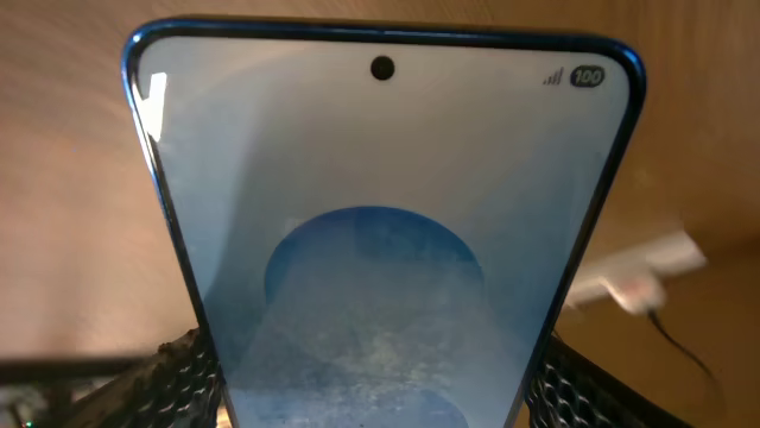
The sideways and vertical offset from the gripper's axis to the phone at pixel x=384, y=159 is 2 millimetres to the right and 54 millimetres up.
